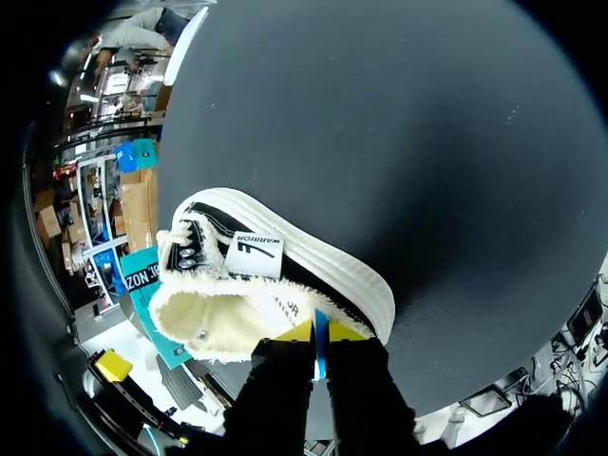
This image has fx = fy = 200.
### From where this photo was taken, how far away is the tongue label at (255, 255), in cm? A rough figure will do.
12 centimetres

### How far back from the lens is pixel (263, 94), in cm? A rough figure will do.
14 centimetres

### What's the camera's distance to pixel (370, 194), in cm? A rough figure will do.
12 centimetres

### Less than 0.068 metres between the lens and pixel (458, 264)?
no

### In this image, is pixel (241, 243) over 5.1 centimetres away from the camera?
yes

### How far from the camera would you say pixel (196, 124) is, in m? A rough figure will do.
0.20 metres

